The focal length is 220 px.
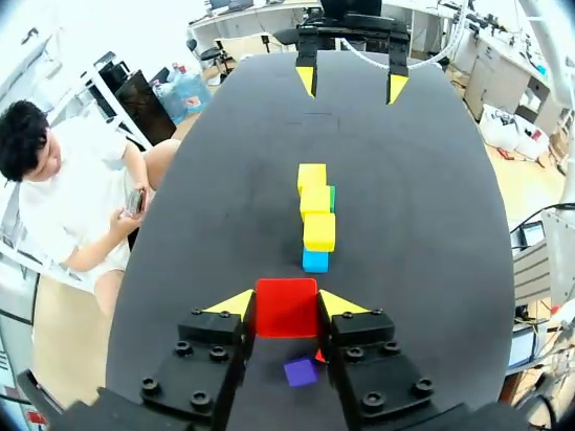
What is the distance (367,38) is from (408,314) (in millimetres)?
351

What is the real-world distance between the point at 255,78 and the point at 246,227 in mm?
456

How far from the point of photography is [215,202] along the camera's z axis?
354 millimetres

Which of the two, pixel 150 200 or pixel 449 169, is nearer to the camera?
pixel 449 169

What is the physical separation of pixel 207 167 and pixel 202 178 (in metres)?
0.03

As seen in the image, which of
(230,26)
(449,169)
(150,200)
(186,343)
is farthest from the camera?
(230,26)

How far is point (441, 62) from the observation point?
1385 mm

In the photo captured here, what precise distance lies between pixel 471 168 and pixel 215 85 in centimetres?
242.8

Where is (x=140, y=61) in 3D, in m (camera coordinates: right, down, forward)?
(-1.458, -1.524, 1.415)

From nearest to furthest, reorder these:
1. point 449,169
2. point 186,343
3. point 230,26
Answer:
point 186,343
point 449,169
point 230,26

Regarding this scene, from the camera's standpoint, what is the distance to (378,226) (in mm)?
292

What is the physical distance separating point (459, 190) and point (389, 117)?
0.669 feet

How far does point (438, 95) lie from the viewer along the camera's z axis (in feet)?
1.33

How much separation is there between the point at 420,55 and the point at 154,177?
10.137ft

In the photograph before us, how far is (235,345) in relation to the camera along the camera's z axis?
0.07 metres

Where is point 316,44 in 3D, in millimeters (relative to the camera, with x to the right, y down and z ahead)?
(35, -202, 202)

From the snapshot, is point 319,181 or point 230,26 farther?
point 230,26

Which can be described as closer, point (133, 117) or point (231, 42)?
point (231, 42)

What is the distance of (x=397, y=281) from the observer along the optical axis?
254 millimetres

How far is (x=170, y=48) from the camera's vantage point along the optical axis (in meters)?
1.67

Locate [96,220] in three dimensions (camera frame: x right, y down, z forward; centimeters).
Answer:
(-74.3, 2.5, 62.2)

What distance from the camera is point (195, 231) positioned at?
33.5 centimetres

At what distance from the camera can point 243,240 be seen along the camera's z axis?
31.6 centimetres
